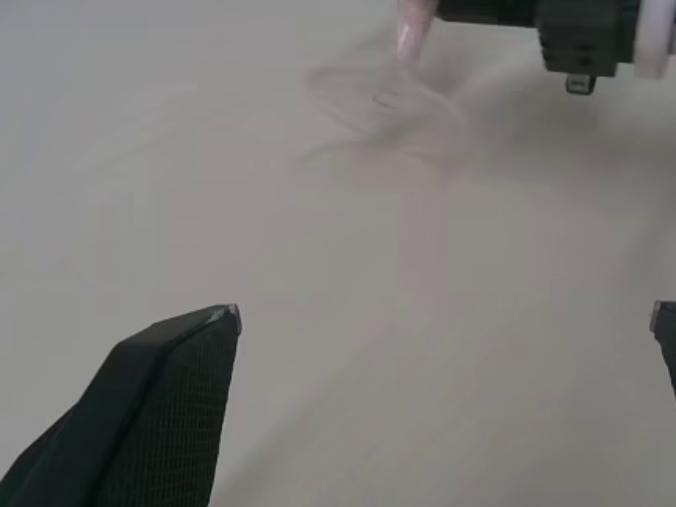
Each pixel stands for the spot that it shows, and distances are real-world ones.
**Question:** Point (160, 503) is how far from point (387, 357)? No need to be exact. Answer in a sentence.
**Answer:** A straight line from point (387, 357) to point (160, 503) would be 0.12 metres long.

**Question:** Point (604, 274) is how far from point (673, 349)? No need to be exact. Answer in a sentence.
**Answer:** A straight line from point (673, 349) to point (604, 274) would be 0.12 metres long.

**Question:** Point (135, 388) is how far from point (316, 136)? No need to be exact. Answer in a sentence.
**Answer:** A straight line from point (316, 136) to point (135, 388) would be 0.23 metres long.

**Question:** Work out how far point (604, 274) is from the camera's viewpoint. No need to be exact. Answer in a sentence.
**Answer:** The camera is separated from point (604, 274) by 0.20 metres.

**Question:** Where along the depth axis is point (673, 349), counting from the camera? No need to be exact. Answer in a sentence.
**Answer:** The depth of point (673, 349) is 0.09 metres.

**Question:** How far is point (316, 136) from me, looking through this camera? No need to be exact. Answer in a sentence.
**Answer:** The camera is separated from point (316, 136) by 0.29 metres.

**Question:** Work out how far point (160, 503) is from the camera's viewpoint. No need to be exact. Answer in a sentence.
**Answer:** Point (160, 503) appears at a camera distance of 0.07 metres.

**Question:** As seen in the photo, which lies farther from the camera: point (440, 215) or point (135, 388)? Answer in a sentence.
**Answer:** In this photo, of point (440, 215) and point (135, 388), the more distant one is point (440, 215).

